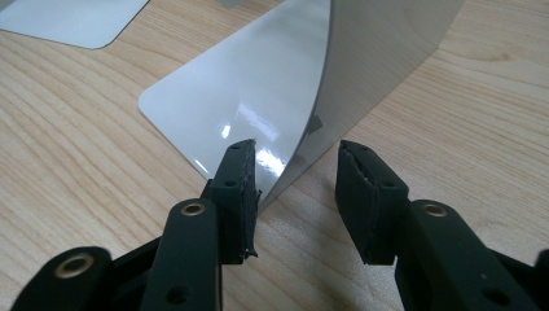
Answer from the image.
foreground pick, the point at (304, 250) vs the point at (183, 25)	The point at (304, 250)
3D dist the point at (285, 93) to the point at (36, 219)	12 centimeters
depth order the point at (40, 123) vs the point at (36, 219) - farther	The point at (40, 123)
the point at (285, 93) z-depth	14 centimeters
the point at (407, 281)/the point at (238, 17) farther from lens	The point at (238, 17)
